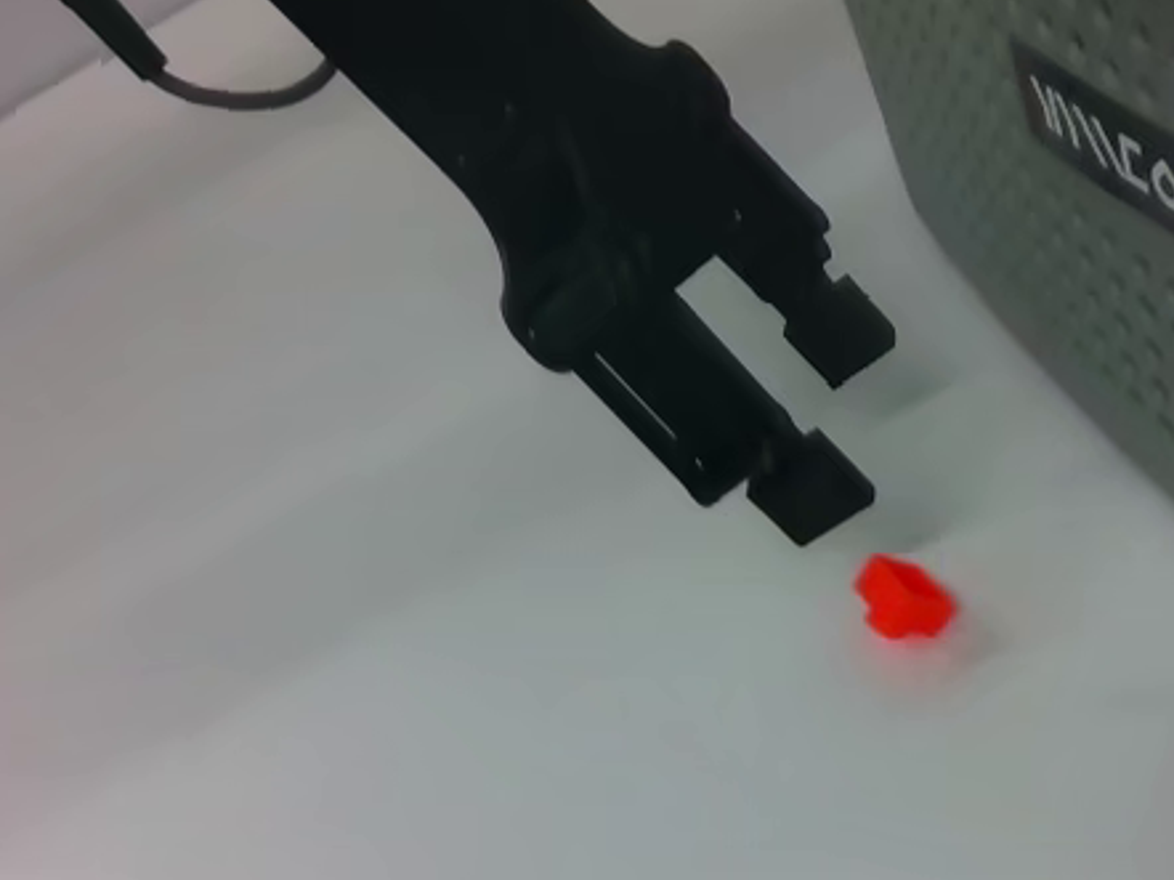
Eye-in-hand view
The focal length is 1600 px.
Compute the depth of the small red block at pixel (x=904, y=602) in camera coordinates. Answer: roughly 34.9 cm
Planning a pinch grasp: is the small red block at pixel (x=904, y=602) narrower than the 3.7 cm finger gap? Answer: yes
